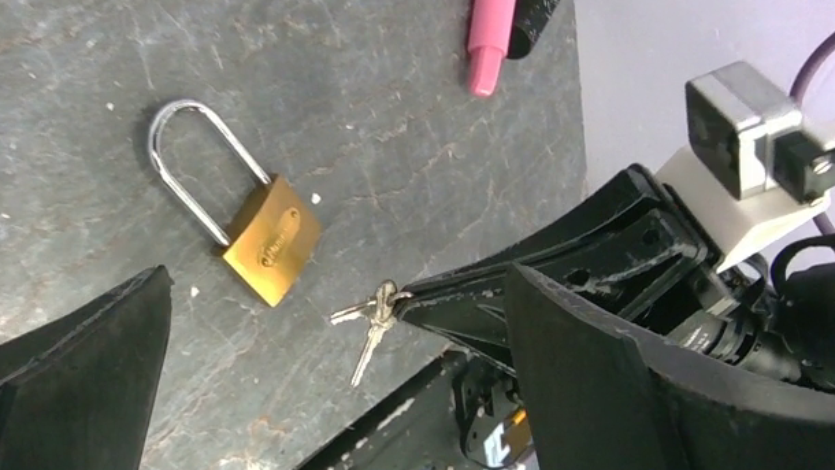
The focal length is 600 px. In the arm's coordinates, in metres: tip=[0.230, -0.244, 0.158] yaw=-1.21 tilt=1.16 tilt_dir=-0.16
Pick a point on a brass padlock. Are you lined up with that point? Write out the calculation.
Brass padlock: pixel (270, 239)
Where the gripper would land if lowered vertically: (73, 261)
Error right in the picture ≈ 0.095 m
Error up in the picture ≈ 0.009 m
Picture right, in the arm's axes = (cos(yaw), sin(yaw)) = (cos(-1.21), sin(-1.21)) = (0.353, -0.936)
Picture up, in the arm's axes = (-sin(yaw), cos(yaw)) = (0.936, 0.353)
Move = error right × picture right + error up × picture up = 0.095 × (0.353, -0.936) + 0.009 × (0.936, 0.353) = (0.042, -0.086) m
Target = tip + move = (0.230, -0.244) + (0.042, -0.086) = (0.272, -0.330) m
Length of the move = √(0.042² + (-0.086)²) = 0.096 m
Lined up (within 0.02 m)? 0.096 ≥ 0.02, so no
